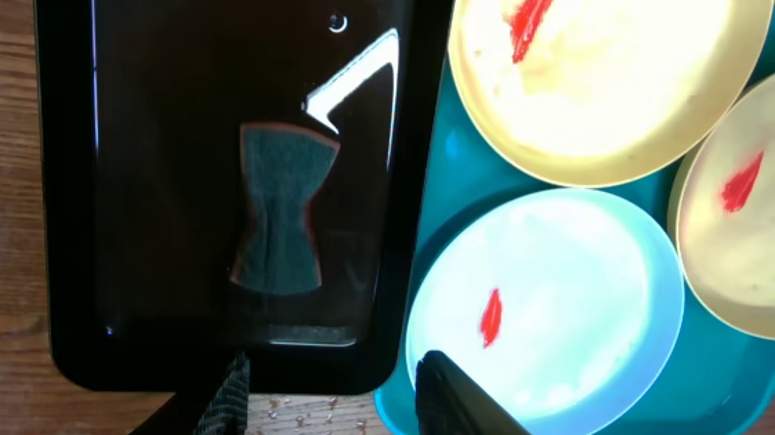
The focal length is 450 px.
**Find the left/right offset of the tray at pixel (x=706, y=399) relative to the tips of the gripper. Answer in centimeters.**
28.7 centimeters right

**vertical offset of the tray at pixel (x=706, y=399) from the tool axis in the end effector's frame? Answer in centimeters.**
20.8 centimeters down

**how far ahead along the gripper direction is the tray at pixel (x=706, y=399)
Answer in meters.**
about 0.174 meters

